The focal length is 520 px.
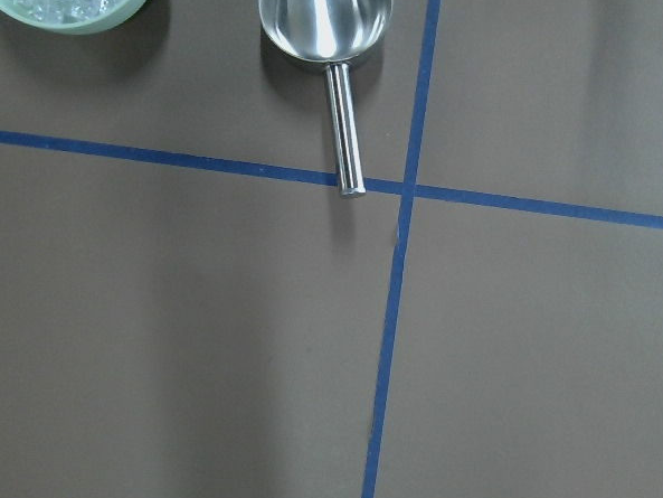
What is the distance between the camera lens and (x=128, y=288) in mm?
412

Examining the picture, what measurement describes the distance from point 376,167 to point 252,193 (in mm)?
101

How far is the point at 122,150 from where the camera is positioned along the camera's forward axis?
411 mm

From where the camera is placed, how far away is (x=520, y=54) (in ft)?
1.356

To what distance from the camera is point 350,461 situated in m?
0.415

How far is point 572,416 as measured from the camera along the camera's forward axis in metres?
0.416

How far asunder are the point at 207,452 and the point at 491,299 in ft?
0.849

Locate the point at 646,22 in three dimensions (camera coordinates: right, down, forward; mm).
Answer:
(255, -183, 414)

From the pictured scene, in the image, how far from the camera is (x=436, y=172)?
41.4 cm

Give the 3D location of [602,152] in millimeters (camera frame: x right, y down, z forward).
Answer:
(219, -78, 415)

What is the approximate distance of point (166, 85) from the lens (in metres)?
0.411

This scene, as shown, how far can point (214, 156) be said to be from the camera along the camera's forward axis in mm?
412

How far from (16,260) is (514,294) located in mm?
397

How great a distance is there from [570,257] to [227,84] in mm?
308

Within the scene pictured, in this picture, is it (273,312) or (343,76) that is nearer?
(343,76)

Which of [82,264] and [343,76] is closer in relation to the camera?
[343,76]

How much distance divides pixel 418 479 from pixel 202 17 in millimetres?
407

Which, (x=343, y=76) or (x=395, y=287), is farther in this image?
(x=395, y=287)

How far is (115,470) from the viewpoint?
0.413 metres

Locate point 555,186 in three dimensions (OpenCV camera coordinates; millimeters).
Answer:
(181, -51, 415)

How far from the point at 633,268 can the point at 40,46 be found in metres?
0.504
